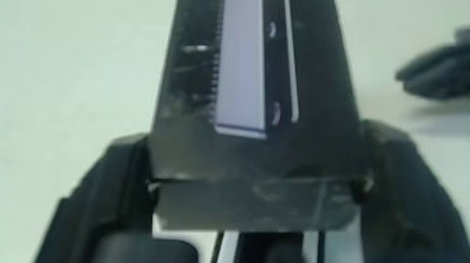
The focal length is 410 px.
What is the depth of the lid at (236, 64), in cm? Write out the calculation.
Physical span ≈ 5.1 cm
Edge pixels: (165, 64), (347, 64)
Span in pixels = 347 − 165 = 182 px
Depth = focal length × physical span / span in pixels = 410 × 5.1 / 182 = 11.5 cm
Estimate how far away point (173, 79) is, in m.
0.11
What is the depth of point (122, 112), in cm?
28.0
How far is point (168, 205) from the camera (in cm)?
10.2
